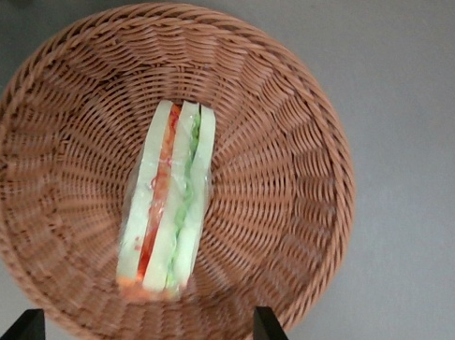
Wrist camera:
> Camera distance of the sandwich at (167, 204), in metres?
roughly 0.265 m
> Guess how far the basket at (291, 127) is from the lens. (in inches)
roughly 11.2 in
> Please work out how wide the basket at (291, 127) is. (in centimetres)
roughly 28.6 cm
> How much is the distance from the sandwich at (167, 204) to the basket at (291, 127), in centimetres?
roughly 11.4 cm
